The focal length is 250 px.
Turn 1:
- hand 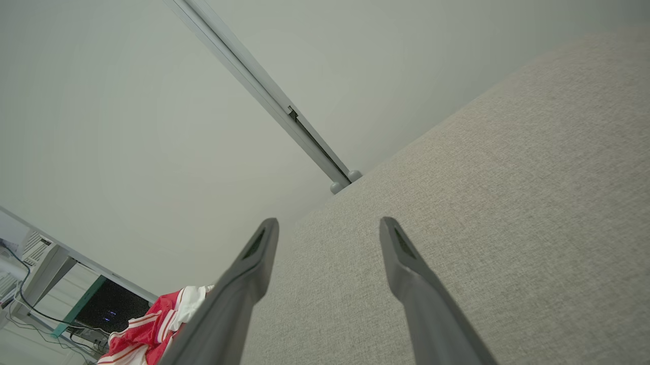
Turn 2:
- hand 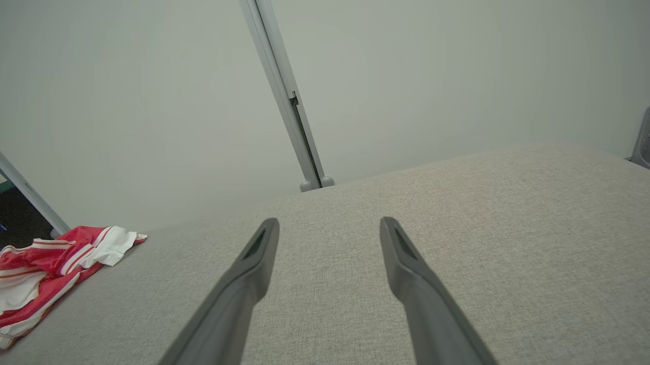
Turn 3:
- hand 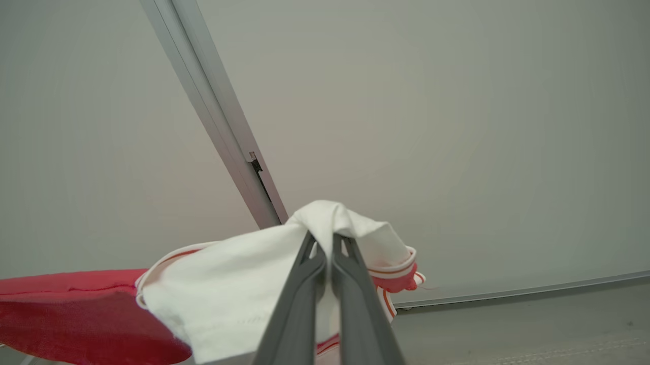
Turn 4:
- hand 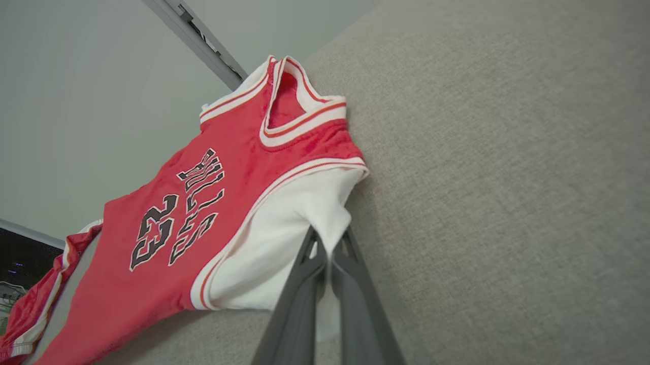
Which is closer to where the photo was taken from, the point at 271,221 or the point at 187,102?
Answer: The point at 271,221
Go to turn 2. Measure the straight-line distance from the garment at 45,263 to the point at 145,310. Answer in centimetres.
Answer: Roughly 27cm
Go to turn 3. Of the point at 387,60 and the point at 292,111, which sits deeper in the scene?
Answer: The point at 292,111
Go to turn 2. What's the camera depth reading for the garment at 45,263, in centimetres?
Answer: Roughly 39cm
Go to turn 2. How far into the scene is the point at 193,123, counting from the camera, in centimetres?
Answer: Roughly 74cm
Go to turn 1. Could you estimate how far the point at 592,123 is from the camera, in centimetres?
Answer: Roughly 21cm
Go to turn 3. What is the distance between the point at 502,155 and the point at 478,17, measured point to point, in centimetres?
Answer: Roughly 18cm
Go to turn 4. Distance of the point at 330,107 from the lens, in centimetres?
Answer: Roughly 21cm
